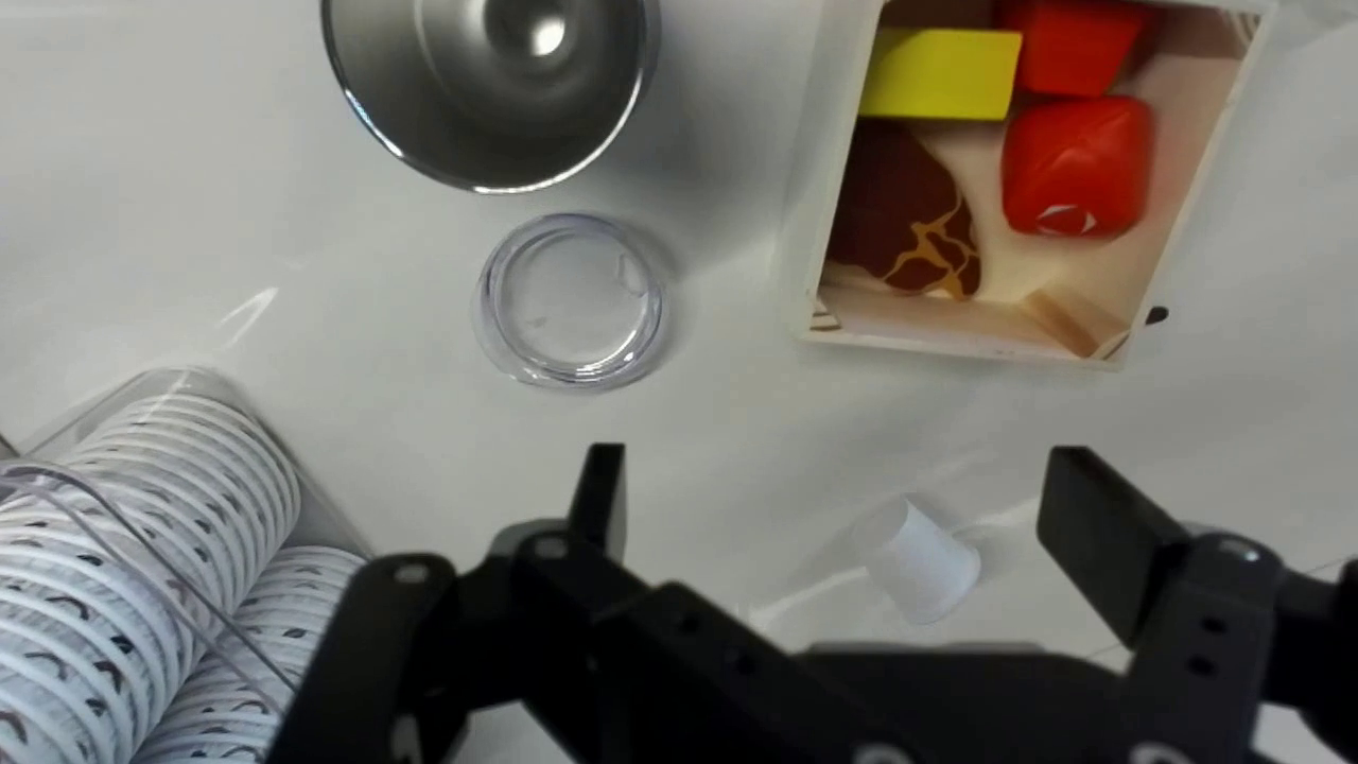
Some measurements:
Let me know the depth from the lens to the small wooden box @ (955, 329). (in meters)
About 0.310 meters.
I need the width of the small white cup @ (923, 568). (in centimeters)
About 5.9 centimeters, judging by the image.
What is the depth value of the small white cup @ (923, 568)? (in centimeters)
Around 38.7 centimeters.
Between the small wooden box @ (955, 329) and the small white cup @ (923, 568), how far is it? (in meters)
My estimate is 0.137 meters.
